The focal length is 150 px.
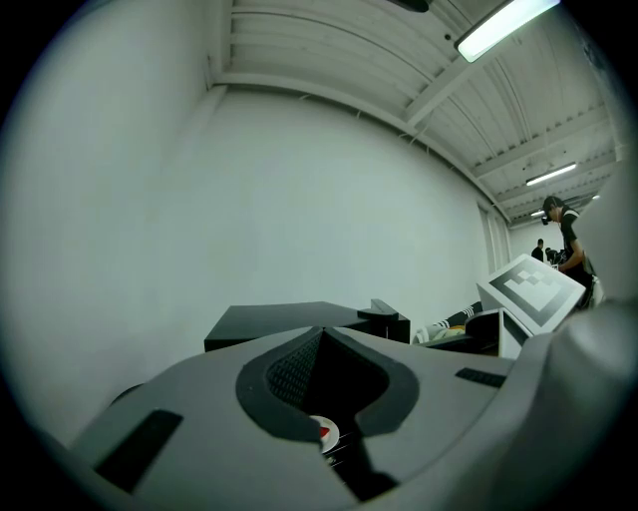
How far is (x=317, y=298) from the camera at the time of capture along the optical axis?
0.82m

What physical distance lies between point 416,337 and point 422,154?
210.9cm

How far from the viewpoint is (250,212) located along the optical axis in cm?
75.7

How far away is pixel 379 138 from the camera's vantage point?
1249 millimetres

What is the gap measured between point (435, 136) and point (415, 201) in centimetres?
123.9

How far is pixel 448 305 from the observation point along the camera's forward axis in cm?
126.9

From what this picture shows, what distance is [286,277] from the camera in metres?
0.78

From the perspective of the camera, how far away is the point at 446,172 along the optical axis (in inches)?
67.53

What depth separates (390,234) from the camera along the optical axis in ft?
3.52

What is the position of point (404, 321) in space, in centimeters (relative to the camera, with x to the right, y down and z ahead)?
(18.2, 15.1, 29.4)

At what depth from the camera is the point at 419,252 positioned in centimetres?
117.3

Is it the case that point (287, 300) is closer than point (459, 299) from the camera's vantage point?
Yes

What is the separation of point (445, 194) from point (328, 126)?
164.8 cm

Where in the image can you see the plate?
(334, 433)

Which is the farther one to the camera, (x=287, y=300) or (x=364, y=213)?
(x=364, y=213)

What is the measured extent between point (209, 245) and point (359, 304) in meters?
0.92

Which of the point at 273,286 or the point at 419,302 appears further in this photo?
the point at 419,302

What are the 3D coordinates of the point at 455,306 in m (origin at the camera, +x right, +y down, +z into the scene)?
(1.505, 0.599, 1.326)
